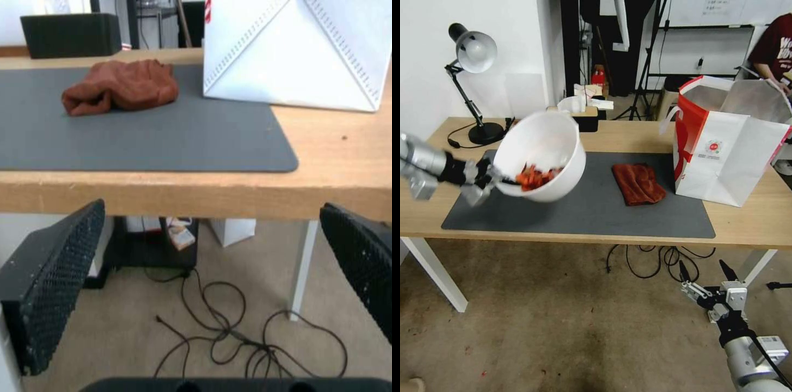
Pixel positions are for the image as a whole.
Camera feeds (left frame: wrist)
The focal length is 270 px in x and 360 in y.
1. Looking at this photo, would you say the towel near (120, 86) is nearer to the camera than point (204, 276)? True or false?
True.
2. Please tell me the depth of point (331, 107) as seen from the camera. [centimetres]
31 centimetres.
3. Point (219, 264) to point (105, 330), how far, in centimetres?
54 centimetres.
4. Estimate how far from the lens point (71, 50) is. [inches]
28 inches.
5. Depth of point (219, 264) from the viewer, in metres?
1.24 metres.
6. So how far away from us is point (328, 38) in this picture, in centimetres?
29 centimetres.
